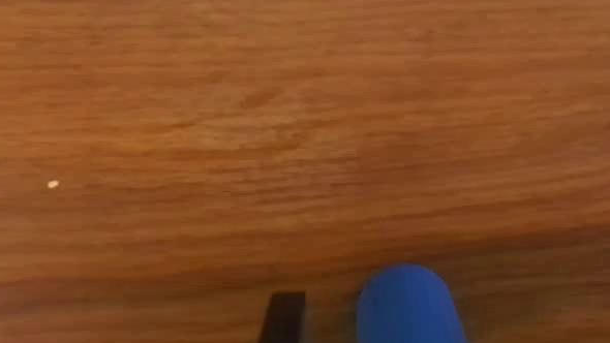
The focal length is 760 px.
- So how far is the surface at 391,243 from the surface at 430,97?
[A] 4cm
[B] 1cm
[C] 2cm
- [A] 4cm
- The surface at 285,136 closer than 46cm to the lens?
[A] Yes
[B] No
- [A] Yes
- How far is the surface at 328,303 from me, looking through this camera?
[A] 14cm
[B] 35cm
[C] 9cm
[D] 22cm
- [D] 22cm
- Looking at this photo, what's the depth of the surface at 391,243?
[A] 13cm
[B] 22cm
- [B] 22cm
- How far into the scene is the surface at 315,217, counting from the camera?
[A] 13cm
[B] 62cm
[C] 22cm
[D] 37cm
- [C] 22cm
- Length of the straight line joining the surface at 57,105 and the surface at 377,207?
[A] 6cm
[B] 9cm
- [B] 9cm
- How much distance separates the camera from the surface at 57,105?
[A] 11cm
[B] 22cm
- [B] 22cm
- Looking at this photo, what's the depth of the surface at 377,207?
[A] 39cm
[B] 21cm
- [B] 21cm
